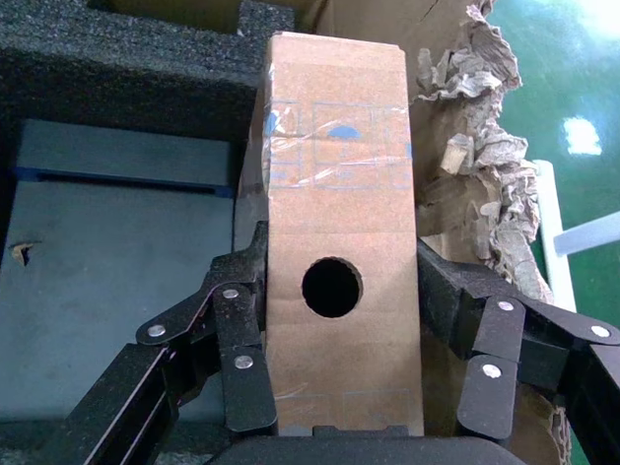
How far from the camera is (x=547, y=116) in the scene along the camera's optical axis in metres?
1.683

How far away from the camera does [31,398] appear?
0.293 m

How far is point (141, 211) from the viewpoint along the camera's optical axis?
1.128 feet

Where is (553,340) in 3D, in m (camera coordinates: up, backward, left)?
(-0.027, -0.105, -0.060)

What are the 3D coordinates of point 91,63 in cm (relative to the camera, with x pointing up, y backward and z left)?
(10.7, -27.2, 13.9)

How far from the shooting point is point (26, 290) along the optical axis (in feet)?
1.012

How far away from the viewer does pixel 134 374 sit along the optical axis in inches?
3.56

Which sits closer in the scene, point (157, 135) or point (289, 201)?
point (289, 201)

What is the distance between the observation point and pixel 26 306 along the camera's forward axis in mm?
306

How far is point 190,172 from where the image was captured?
34.5 centimetres

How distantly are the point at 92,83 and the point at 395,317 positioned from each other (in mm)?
263

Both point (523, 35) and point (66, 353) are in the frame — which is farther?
point (523, 35)

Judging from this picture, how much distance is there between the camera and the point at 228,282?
121mm

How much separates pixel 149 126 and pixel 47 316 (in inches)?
6.28

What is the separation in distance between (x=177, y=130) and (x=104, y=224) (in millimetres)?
93

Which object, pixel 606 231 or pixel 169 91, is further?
pixel 606 231

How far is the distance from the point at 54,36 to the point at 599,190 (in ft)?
6.238
